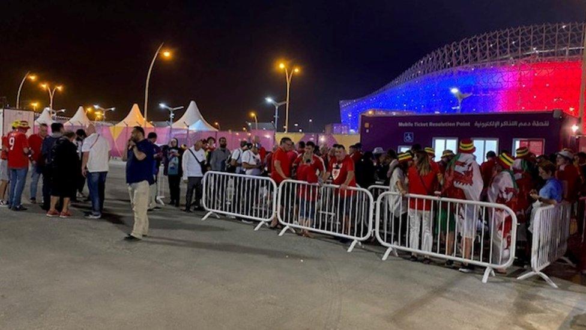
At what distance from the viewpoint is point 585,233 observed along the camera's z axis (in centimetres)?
721

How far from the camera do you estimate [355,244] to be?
802cm

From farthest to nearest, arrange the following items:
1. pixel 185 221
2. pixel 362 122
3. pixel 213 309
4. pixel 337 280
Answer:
pixel 362 122, pixel 185 221, pixel 337 280, pixel 213 309

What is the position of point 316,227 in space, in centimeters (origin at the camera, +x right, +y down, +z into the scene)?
(44, 119, 866)

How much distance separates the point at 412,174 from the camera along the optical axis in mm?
7223

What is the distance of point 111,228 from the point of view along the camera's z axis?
849 cm

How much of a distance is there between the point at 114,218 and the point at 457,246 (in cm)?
680

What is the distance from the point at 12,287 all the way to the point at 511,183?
6.64 m

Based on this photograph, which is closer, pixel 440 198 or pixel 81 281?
pixel 81 281

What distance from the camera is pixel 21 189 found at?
9930 mm

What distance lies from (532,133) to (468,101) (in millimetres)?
51951

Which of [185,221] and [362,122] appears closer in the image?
[185,221]

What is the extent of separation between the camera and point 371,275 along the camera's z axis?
6.26 metres

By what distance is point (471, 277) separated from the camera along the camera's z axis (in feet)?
21.1

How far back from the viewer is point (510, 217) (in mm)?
6449

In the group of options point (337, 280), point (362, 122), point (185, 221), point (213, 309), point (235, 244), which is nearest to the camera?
point (213, 309)

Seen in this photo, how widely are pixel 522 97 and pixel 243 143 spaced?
1973 inches

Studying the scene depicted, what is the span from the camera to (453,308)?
507cm

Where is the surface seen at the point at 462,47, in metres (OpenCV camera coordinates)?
(24.18, -16.75, 64.81)

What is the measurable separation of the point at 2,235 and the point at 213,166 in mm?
4784

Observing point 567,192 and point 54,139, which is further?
point 54,139

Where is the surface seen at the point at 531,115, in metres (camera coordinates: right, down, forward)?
(6.04, -1.25, 11.46)

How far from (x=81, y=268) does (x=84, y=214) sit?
14.0 feet
